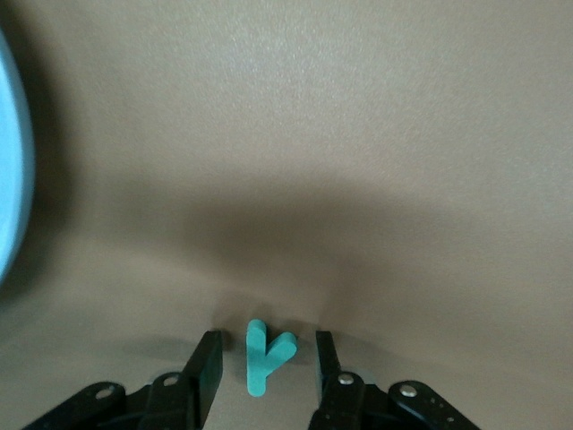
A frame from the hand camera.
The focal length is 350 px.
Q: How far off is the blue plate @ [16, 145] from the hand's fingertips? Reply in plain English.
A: Measured from the fingertips, the blue plate @ [16, 145] is 0.13 m away.
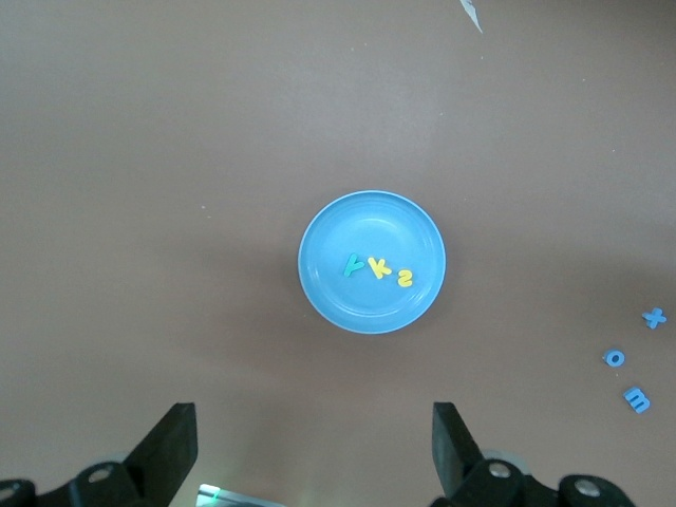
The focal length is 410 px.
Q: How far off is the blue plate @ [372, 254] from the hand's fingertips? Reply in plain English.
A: Measured from the fingertips, the blue plate @ [372, 254] is 0.42 m away.
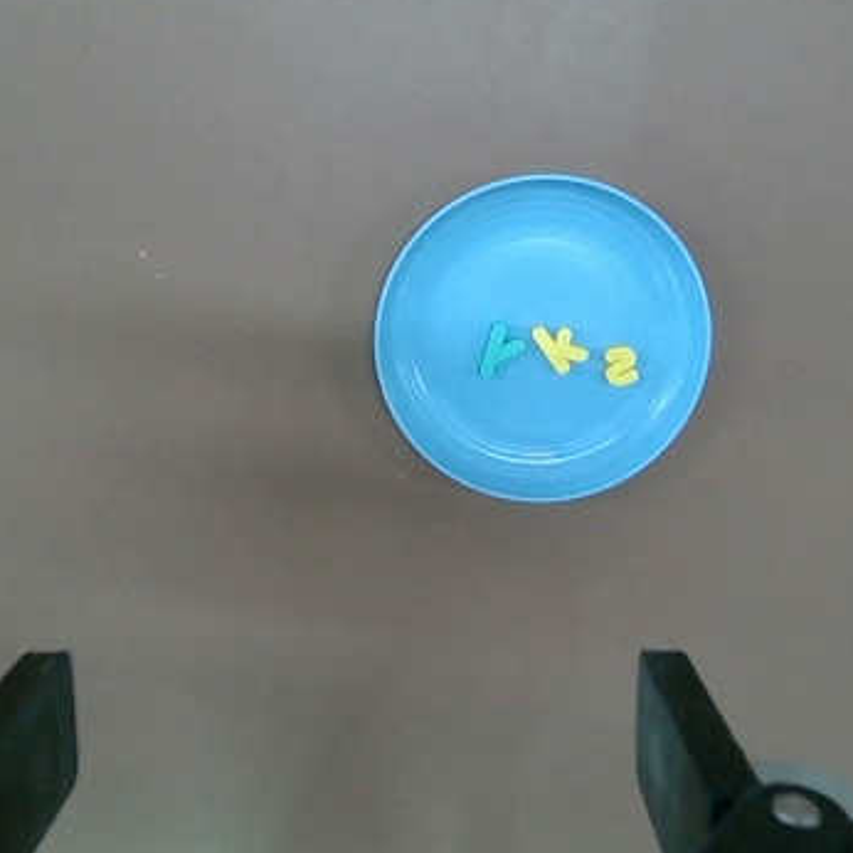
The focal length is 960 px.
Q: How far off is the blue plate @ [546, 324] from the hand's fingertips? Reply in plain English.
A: Measured from the fingertips, the blue plate @ [546, 324] is 0.43 m away.
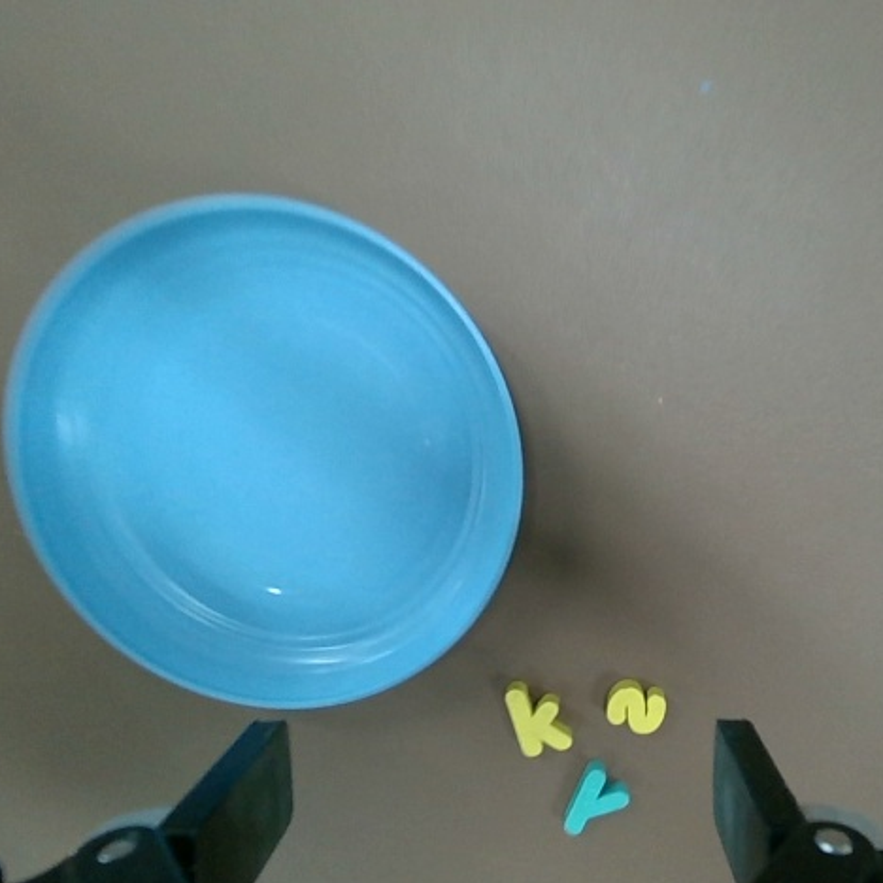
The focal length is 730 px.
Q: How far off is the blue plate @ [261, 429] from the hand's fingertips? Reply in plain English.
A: Measured from the fingertips, the blue plate @ [261, 429] is 0.19 m away.
